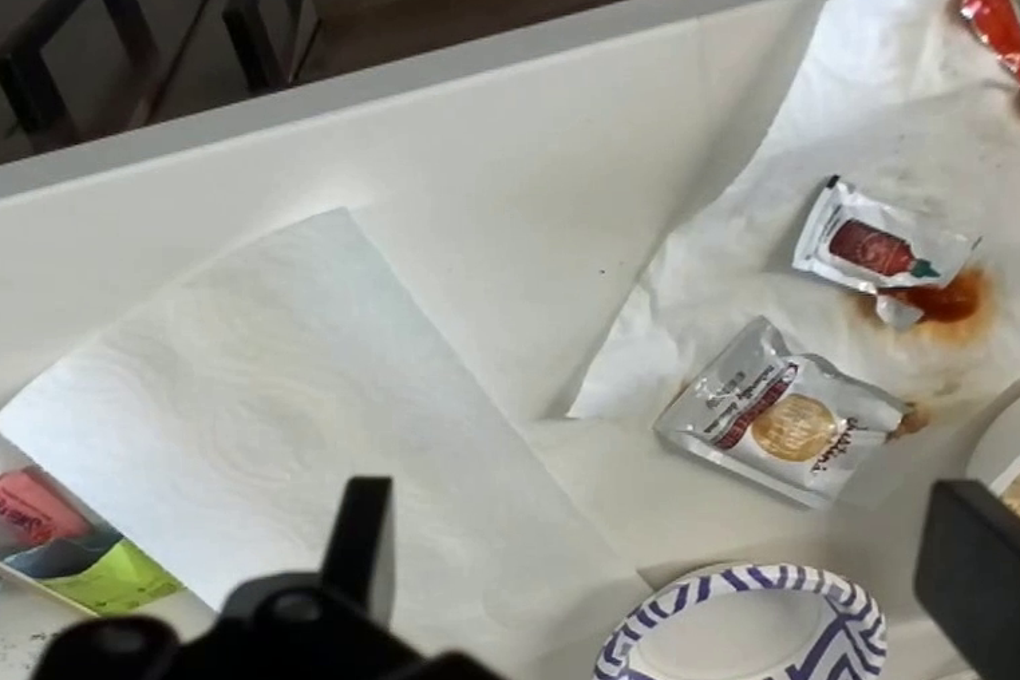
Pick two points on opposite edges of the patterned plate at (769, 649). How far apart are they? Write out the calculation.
True size ≈ 14.7 cm
Edge pixels: (601, 649), (885, 649)
Apparent size = 885 - 601 = 284 px
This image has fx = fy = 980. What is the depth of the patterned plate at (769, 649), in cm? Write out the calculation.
Depth = focal length × true size / apparent size = 980 × 14.7 / 284 = 50.7 cm
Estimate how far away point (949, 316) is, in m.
0.413
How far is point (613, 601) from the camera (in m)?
0.513
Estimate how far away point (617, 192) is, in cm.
37.0
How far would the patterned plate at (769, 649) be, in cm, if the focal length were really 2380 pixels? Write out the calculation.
Depth = focal length × true size / apparent size = 2380 × 14.7 / 284 = 123.2 cm
